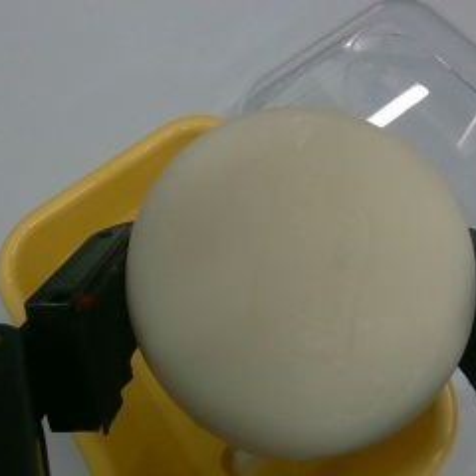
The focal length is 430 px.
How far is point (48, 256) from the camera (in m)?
0.14
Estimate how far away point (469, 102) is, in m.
0.18
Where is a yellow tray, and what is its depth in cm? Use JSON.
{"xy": [155, 443], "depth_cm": 14.2}
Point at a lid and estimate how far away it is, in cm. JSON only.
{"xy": [397, 72], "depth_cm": 18.3}
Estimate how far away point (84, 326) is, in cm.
6.8
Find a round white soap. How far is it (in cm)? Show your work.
Position in the image: (300, 258)
Edge pixels: (127, 284), (475, 284)
Size in the image = 475 − 127 = 348 px
Physical size ≈ 6.0 cm
Depth = focal length × physical size / size in the image = 430 × 6.0 / 348 = 7.4 cm
